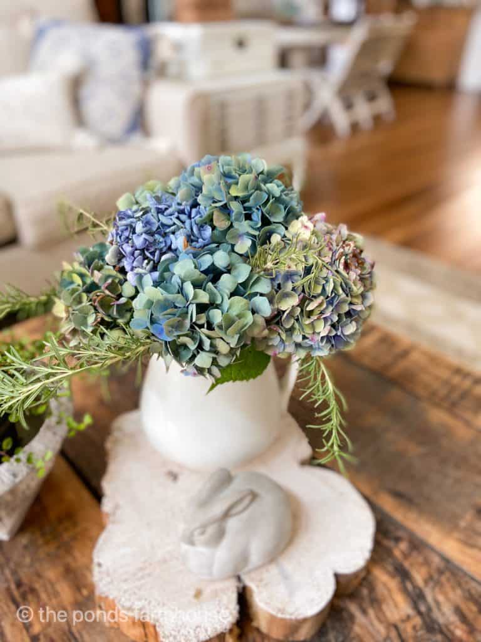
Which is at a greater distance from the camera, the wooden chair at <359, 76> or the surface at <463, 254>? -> It's the wooden chair at <359, 76>.
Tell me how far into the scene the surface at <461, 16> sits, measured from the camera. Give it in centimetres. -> Depth: 496.1 centimetres.
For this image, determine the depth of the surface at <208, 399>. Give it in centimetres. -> Approximately 101.6 centimetres.
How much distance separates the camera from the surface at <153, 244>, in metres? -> Estimated at 0.915 metres.
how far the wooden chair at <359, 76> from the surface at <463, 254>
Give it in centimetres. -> Looks like 178.2 centimetres.
